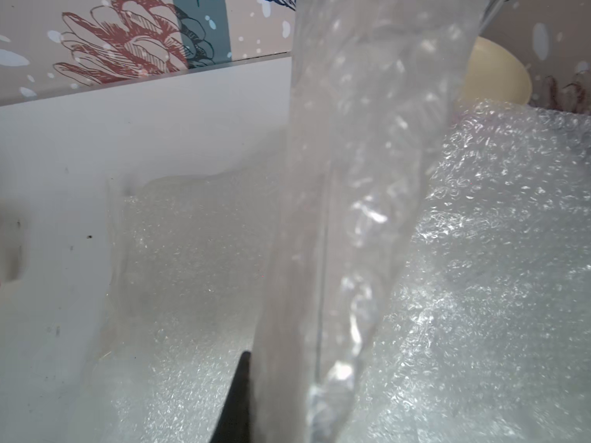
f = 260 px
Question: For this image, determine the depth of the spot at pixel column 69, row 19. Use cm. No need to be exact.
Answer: 35

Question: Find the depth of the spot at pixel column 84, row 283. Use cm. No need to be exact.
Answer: 30

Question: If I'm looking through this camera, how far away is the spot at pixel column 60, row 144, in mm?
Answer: 362

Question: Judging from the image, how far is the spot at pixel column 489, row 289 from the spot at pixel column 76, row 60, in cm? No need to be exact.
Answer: 63

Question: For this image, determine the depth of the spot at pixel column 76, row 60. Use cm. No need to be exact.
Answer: 40

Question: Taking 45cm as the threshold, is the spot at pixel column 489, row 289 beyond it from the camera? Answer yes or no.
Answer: No

